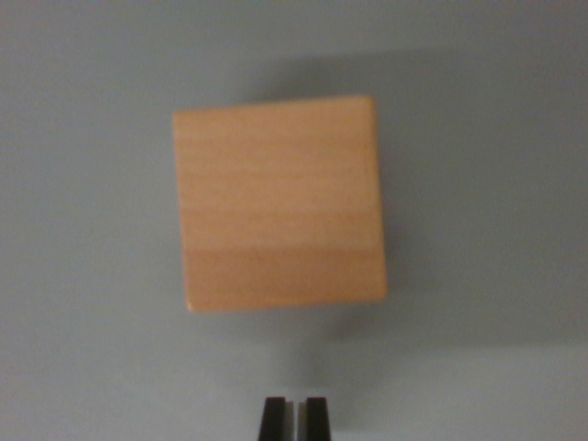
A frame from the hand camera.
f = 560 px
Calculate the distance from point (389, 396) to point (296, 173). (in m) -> Straight line: 0.081 m.
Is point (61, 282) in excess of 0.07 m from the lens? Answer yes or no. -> Yes
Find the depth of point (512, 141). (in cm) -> Estimated at 16.3 cm.
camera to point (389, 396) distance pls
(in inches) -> 6.5 in or so.
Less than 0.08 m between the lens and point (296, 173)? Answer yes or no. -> No
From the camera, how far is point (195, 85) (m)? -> Around 0.163 m.
